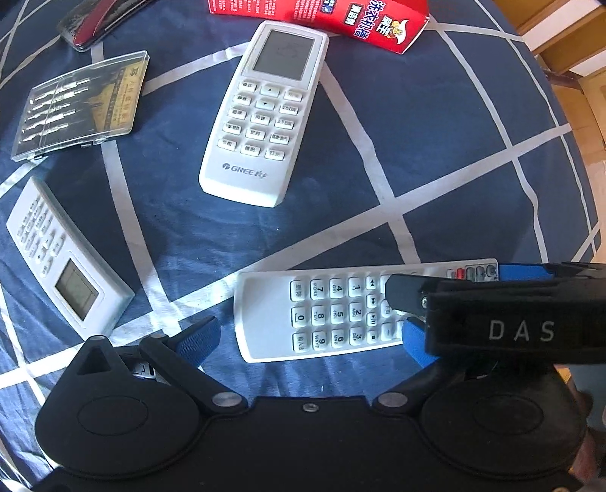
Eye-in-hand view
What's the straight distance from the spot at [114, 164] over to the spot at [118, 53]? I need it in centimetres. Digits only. 10.4
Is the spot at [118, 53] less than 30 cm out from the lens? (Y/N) Y
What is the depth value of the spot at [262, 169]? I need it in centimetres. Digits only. 14.0
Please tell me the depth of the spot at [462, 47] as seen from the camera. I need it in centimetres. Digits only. 20.2
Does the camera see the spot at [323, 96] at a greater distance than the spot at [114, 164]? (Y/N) Y
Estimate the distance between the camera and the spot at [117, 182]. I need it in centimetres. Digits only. 14.3
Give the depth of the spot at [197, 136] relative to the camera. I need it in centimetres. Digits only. 15.3
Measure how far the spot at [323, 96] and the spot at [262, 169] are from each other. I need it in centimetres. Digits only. 7.6
